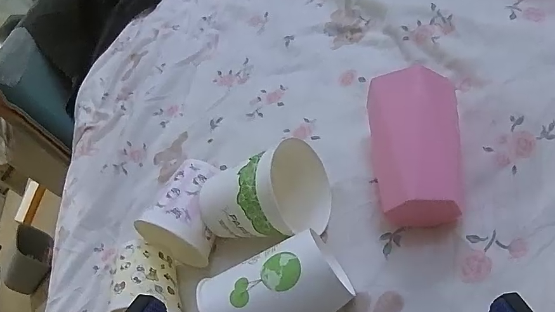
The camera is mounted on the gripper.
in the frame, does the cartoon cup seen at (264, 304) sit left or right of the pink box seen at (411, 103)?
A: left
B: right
A
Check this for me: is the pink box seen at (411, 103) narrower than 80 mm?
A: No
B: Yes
B
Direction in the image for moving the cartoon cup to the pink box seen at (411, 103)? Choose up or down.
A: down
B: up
B
